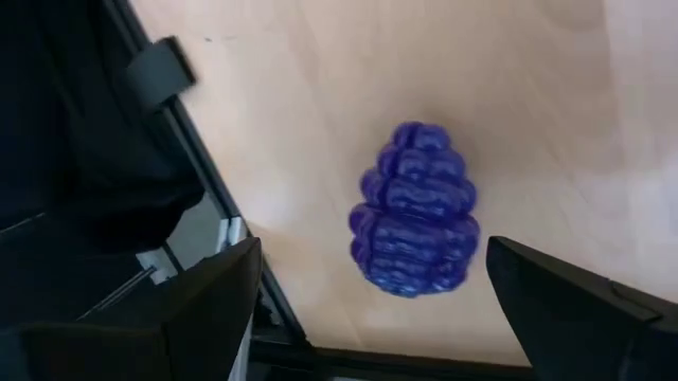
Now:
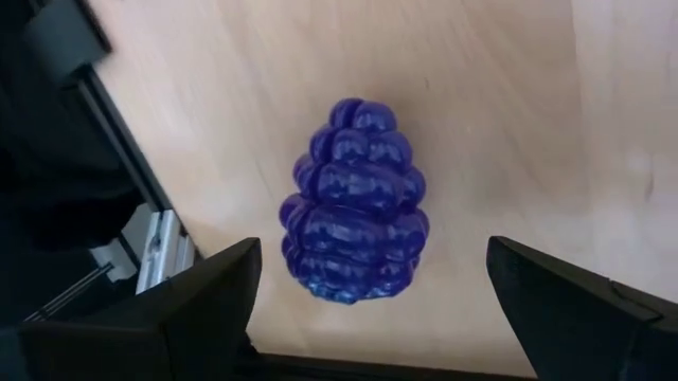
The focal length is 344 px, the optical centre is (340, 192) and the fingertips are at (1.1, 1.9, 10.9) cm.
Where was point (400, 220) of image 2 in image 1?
[456, 225]
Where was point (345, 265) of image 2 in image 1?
[410, 263]
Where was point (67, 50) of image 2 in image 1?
[159, 83]
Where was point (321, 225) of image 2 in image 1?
[390, 231]
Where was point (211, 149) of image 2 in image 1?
[278, 163]
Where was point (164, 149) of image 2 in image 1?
[234, 160]
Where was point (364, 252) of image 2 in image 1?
[427, 253]
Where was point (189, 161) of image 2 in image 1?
[257, 173]
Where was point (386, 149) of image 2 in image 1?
[444, 165]
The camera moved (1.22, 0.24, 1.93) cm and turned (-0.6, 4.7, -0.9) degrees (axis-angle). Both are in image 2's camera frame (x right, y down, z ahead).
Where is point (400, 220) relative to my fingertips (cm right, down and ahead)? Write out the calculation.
Same point in image 1: (456, 225)
Lens distortion: small
Without the rotation = (456, 225) rotated by (0.6, -4.7, 0.9) degrees = (425, 222)
Shift in x = 425 - 400 = 25 px
Pixels from centre = 425 - 340 = 85 px
Depth = (focal length * move right - pixels from centre * move ahead) / shift = (344 * 1.22 - 85 * 1.93) / 25 = (419.68 - 164.05) / 25 = 255.63 / 25 = 10.2 cm
Right of the camera = (x - centre x) * depth / focal length = (400 - 340) * 10.2 / 344 = 1.8 cm
Down from the camera = (y - centre y) * depth / focal length = (220 - 192) * 10.2 / 344 = 0.8 cm
Offset = (right, down, depth) - fingertips = (1.8, 0.8, 10.2) - (1.1, 1.9, 10.9) = (0.7, -1.1, -0.7) cm
If I closed now, would that point be between the fingertips? maybe
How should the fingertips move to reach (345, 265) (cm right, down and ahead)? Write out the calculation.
Same point in image 1: (410, 263)
Lens distortion: small
Without the rotation = (410, 263) rotated by (0.6, -4.7, 0.9) degrees = (380, 259)
Shift in x = 380 - 345 = 35 px
Pixels from centre = 380 - 340 = 40 px
Depth = (focal length * move right - pixels from centre * move ahead) / shift = (344 * 1.22 - 40 * 1.93) / 35 = (419.68 - 77.2) / 35 = 342.48 / 35 = 9.8 cm
Right of the camera = (x - centre x) * depth / focal length = (345 - 340) * 9.8 / 344 = 0.1 cm
Down from the camera = (y - centre y) * depth / focal length = (265 - 192) * 9.8 / 344 = 2.1 cm
Offset = (right, down, depth) - fingertips = (0.1, 2.1, 9.8) - (1.1, 1.9, 10.9) = (-1.0, 0.2, -1.1) cm
If I closed now, would that point be between the fingertips? yes
